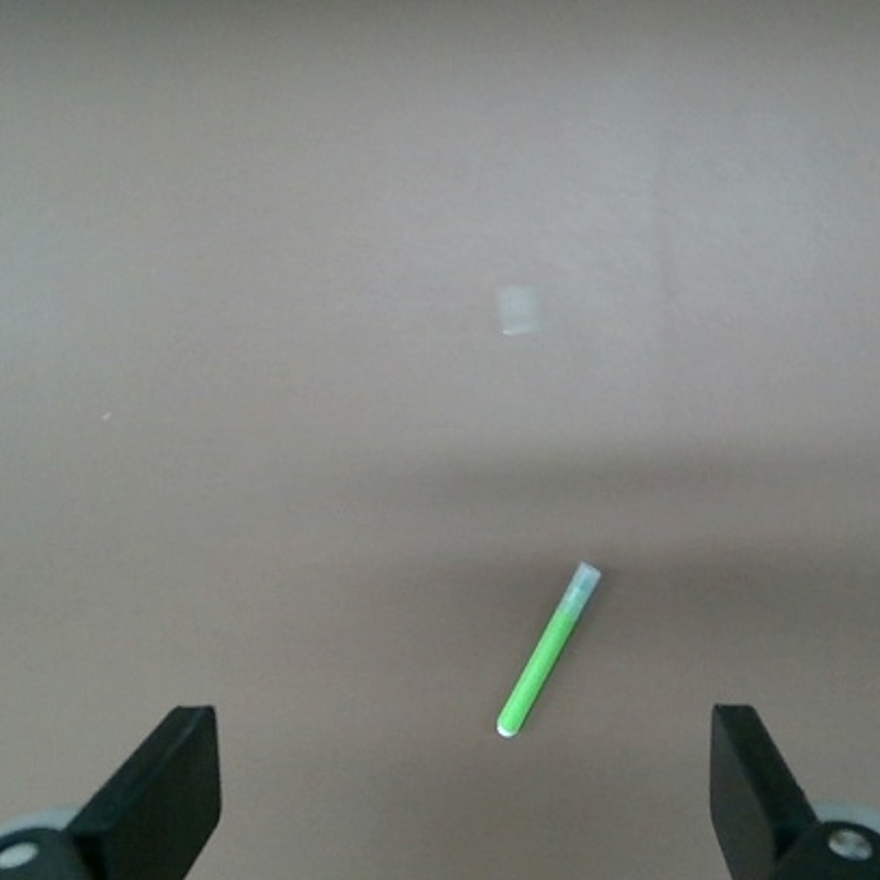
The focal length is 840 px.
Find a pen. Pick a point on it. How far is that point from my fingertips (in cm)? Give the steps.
Where the fingertips would meet: pixel (466, 722), depth ≈ 16.4 cm
Pen: pixel (549, 648), depth ≈ 55.9 cm
Ahead = object depth - fingertip depth = 55.9 - 16.4 = 39.5 cm
Right of the fingertips ≈ 3.1 cm
Down from the fingertips ≈ 10.0 cm
Distance = sqrt(ahead^2 + right^2 + down^2) = sqrt(39.5^2 + 3.1^2 + 10.0^2) = 40.9 cm
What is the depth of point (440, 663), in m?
0.57
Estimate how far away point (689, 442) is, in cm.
53.7
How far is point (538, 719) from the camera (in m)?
0.57
